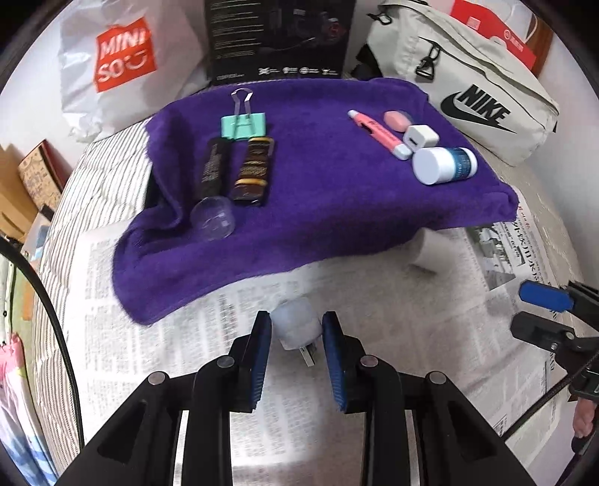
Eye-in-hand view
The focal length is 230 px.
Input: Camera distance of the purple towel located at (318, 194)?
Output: approximately 175 mm
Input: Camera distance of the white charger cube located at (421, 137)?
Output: approximately 192 mm
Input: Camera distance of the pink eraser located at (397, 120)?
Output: approximately 214 mm
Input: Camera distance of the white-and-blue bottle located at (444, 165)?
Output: approximately 163 mm
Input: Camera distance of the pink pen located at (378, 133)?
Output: approximately 204 mm
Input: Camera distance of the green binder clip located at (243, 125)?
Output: approximately 194 mm
